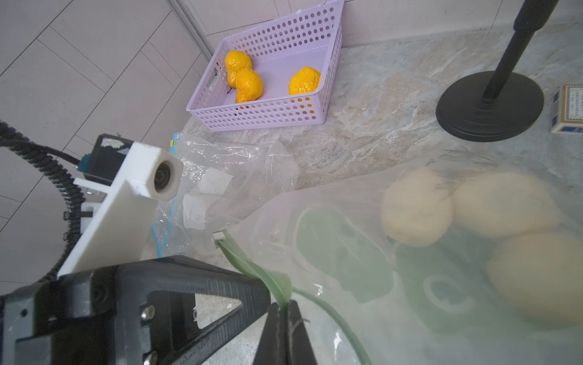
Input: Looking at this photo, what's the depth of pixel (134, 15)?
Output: Depth: 54.8 centimetres.
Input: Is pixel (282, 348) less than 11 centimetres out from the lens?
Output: Yes.
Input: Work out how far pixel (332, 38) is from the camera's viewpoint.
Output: It's roughly 39.3 centimetres from the lens.
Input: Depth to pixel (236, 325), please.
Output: Its depth is about 11.3 centimetres.
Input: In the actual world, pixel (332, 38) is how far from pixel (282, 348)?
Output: About 46.9 centimetres, straight-line.
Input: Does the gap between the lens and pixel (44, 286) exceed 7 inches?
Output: No.
